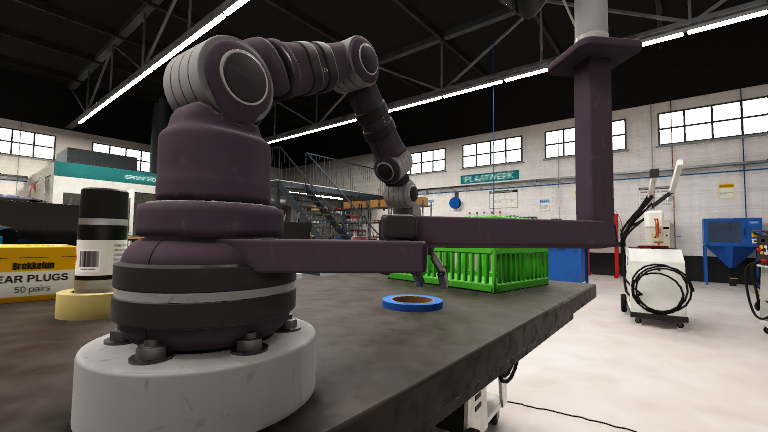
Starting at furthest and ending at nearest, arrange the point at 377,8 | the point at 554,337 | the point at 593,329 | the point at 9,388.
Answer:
the point at 377,8, the point at 593,329, the point at 554,337, the point at 9,388

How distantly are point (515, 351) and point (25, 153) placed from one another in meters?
16.120

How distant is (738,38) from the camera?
326.57 inches

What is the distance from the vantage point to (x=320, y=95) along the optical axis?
13.002 m

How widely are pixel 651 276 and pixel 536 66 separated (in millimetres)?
5038

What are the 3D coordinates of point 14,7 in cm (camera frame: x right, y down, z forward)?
(-832.3, -469.6, 812.6)

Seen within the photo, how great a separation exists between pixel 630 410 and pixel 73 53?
13797mm

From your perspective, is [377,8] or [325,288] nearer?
[325,288]

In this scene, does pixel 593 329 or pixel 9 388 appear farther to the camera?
pixel 593 329

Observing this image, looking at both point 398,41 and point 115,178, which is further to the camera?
point 115,178

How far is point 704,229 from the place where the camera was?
793.7cm

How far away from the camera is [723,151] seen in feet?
27.411

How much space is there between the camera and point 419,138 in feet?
44.964

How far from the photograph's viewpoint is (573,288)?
0.933m

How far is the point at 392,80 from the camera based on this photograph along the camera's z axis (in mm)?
11670

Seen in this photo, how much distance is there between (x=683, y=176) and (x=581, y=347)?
8.127m

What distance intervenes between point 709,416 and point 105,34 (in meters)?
12.787

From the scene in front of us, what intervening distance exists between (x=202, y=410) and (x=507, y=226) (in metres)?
0.252

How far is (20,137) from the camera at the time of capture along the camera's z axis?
37.389 feet

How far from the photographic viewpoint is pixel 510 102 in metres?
11.568

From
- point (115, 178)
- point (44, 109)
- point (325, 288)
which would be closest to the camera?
point (325, 288)

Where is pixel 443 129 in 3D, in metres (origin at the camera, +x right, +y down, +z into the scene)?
(2.155, -3.133, 13.067)

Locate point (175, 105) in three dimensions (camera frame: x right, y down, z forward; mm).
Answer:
(-170, -90, 294)
